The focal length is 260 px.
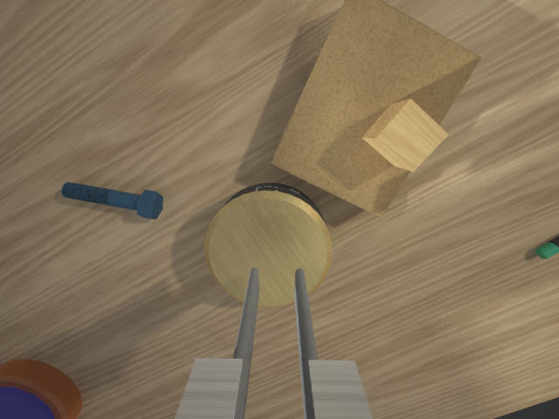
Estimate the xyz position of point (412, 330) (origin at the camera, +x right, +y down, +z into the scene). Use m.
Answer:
(0.114, 0.104, 0.223)

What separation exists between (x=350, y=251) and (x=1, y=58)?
277 millimetres

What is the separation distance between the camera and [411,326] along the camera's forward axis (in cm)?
22.2

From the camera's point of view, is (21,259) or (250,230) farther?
(21,259)

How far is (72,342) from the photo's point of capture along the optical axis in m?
0.238

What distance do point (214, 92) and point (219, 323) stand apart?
0.186m

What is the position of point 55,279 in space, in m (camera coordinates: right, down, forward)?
(-0.189, 0.059, 0.220)

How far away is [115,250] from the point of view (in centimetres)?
21.0

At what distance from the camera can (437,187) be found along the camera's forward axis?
188 mm

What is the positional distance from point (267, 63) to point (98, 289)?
0.739 feet

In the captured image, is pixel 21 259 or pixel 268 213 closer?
pixel 268 213

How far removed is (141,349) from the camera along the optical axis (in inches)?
9.37

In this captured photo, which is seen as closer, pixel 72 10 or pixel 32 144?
pixel 72 10

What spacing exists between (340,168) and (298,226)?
4.4 cm

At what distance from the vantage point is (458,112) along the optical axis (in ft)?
0.568

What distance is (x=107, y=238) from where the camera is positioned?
207mm

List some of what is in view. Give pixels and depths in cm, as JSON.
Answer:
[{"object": "block", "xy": [405, 134], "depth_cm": 13.0}, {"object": "bolt", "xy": [140, 202], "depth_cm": 17.8}, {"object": "box", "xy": [360, 91], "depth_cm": 14.8}, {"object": "can", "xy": [268, 243], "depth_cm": 16.6}]

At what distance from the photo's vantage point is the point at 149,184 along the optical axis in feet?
0.635
